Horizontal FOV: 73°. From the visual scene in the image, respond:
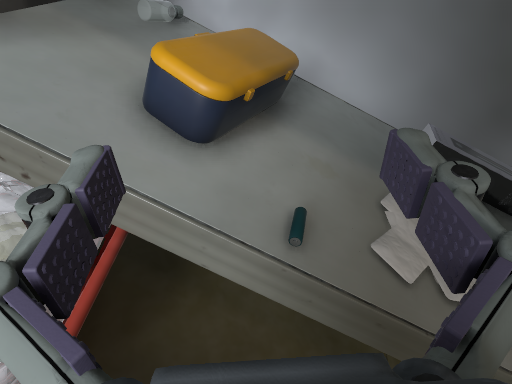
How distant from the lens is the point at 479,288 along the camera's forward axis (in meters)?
0.076

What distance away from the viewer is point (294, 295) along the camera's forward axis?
342 millimetres

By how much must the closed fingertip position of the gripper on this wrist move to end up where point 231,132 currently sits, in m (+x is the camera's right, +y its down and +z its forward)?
(-0.031, -0.065, 0.313)

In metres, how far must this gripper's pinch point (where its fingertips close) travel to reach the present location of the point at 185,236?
0.208

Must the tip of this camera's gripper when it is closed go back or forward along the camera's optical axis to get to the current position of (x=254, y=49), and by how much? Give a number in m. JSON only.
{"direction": "forward", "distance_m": 0.341}

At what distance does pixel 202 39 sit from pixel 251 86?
91 mm

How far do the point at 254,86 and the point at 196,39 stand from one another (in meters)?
0.092

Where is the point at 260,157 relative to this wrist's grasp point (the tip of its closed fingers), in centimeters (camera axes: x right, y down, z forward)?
(0.7, -3.1, 29.9)

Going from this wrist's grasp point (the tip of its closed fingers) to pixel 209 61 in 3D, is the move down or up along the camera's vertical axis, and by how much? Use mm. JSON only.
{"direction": "up", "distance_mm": 134}

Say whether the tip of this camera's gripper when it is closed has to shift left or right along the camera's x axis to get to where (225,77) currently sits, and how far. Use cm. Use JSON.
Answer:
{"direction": "left", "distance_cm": 3.2}

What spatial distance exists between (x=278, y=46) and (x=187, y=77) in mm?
233

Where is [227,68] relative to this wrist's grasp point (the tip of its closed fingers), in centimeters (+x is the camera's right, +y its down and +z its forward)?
(-3.1, -12.9, 25.7)

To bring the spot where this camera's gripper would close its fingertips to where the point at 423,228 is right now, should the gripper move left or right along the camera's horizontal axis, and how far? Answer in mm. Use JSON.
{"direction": "right", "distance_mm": 56}

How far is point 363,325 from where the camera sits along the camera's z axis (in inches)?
13.61

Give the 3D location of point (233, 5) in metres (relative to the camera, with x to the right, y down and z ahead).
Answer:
(-0.050, -0.418, 0.774)

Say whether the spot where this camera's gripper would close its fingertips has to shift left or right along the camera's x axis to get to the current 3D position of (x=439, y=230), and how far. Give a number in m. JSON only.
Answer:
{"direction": "right", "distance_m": 0.057}

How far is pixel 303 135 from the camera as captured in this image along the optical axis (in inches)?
20.91

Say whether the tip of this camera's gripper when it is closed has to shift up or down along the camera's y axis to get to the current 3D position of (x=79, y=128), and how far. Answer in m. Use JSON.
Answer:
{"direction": "up", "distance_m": 0.050}

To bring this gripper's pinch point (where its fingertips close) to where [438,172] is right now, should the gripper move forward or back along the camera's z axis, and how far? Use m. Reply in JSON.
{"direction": "back", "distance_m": 0.030}

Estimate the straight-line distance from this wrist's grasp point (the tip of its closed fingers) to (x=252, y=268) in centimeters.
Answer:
21.3
